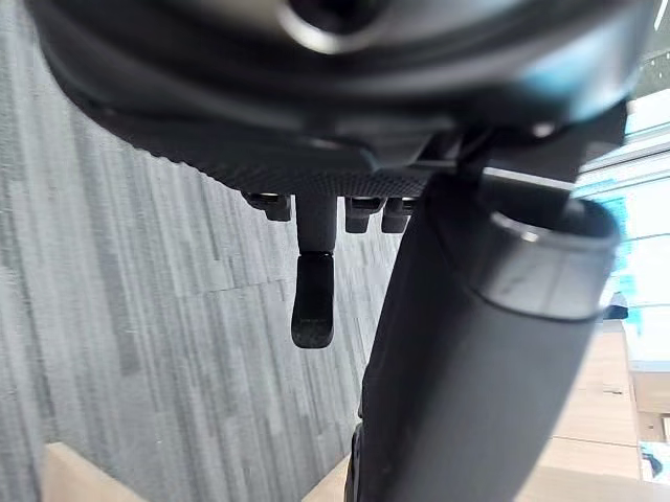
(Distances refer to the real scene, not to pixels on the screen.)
How far apart, point to point, are pixel x=200, y=359 and pixel x=272, y=160? Roughly is fine. 756 mm
Compute the depth of pixel x=272, y=160 in camera coordinates. Roughly is fine. 53 mm
distance camera pixel x=200, y=359
Roughly is fine. 702 mm
Give an estimate of the distance between pixel x=326, y=303 and pixel x=159, y=402. Roughly is fine. 659 mm
